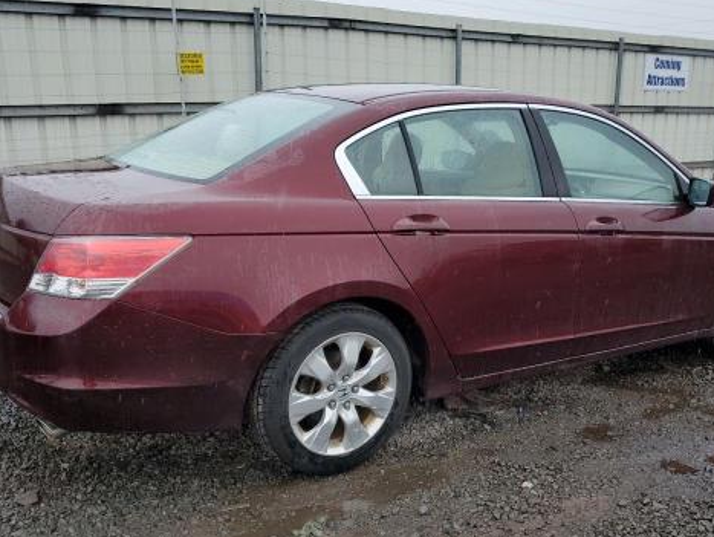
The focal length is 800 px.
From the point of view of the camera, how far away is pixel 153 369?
9.14 feet

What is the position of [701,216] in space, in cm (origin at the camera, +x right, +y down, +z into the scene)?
(187, -28, 430)

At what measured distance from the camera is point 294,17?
9647mm

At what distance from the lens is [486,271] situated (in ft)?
11.3

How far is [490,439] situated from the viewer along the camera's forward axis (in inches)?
143

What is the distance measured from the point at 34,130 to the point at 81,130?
47 cm

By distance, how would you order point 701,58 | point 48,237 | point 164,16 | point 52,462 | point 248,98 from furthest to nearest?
point 701,58
point 164,16
point 248,98
point 52,462
point 48,237

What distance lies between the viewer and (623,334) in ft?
13.3

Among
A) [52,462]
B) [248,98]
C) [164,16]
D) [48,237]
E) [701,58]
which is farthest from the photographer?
[701,58]

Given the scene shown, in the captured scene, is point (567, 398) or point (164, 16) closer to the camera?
point (567, 398)

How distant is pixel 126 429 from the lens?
9.38 feet

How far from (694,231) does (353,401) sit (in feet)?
7.28

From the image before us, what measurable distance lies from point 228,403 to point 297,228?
68 cm

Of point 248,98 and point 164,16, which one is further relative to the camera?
point 164,16

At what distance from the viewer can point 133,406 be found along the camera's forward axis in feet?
9.23

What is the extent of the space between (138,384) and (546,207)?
1970mm

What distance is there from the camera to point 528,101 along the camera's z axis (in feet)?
12.5

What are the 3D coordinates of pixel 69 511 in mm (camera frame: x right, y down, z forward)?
(-1046, 886, 2960)

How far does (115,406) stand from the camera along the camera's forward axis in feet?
9.16

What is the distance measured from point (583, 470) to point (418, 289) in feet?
3.45

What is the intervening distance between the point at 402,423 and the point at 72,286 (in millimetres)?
1673

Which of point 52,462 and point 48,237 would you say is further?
point 52,462

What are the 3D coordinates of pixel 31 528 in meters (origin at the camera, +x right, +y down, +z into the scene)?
(-1.14, 0.91, 2.85)
